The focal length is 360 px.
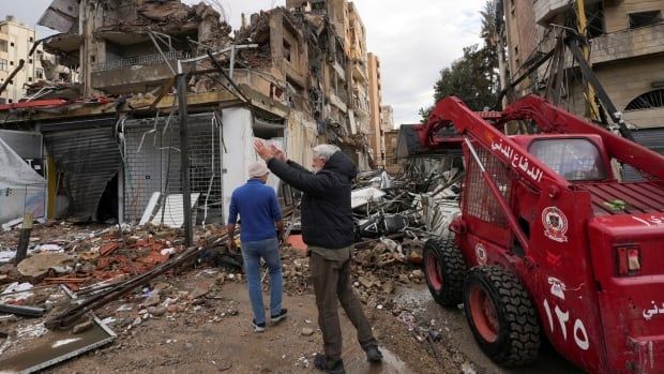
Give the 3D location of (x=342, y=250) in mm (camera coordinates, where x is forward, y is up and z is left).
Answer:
(2881, -500, -80)

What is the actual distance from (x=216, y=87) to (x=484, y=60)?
2235 centimetres

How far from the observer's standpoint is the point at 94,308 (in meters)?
4.02

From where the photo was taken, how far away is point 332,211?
2857 millimetres

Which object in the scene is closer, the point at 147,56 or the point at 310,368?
the point at 310,368

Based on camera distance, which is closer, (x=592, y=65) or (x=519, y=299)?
(x=519, y=299)

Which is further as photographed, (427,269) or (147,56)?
(147,56)

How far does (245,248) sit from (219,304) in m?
1.21

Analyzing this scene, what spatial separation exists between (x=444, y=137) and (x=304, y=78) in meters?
19.5

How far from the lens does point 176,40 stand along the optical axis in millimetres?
23766

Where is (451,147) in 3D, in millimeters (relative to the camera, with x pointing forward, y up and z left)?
(6012, 654, -1970)

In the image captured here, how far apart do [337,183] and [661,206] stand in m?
2.40

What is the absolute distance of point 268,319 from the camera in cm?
395

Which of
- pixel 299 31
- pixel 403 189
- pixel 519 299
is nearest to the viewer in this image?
pixel 519 299

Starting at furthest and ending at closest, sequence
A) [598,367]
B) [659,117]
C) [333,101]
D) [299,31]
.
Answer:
[333,101] > [299,31] > [659,117] > [598,367]

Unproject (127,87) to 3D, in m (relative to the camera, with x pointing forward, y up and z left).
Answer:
(22.72, 6.21, 12.72)

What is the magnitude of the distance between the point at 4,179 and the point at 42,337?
8.86 meters

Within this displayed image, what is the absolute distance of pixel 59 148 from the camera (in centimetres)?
1104

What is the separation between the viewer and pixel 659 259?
216 centimetres

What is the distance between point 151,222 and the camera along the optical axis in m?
9.23

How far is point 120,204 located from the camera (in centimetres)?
1059

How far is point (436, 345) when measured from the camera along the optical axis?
11.3 feet

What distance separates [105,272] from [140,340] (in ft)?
8.46
